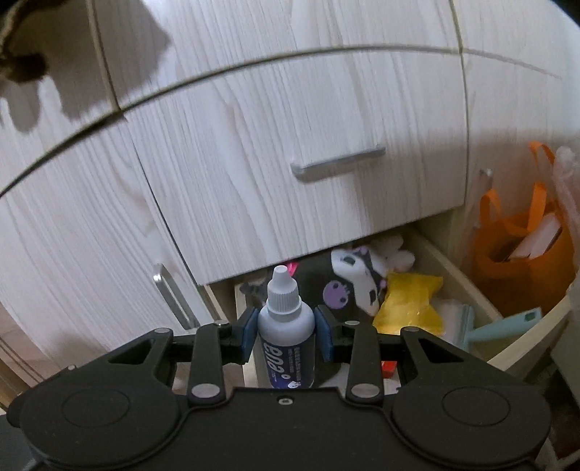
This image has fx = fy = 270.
**Question:** Does point x=302, y=366 sit beyond the 2 inches mark from the camera?
A: No B: Yes
**Answer:** B: Yes

**Question:** Let me know the depth of point x=172, y=211.
A: 10.2 inches B: 22.5 inches C: 4.7 inches
**Answer:** A: 10.2 inches

**Question:** How far is point x=481, y=91 from me, looking through this camera?
A: 15.9 inches B: 9.4 inches C: 27.0 inches
**Answer:** B: 9.4 inches

**Question:** What is the depth value of point x=135, y=135?
A: 29.1 inches B: 8.4 inches C: 15.6 inches
**Answer:** B: 8.4 inches

**Question:** Point x=187, y=208: more than 26 inches from the lens or not?
A: No B: Yes
**Answer:** A: No

**Question:** Estimate how far from the lens point x=242, y=162 is.
A: 4.2 inches B: 9.8 inches C: 14.9 inches D: 6.4 inches
**Answer:** B: 9.8 inches

**Question:** What distance separates point x=78, y=224 from the camera?
A: 5.1 inches B: 9.6 inches
**Answer:** B: 9.6 inches

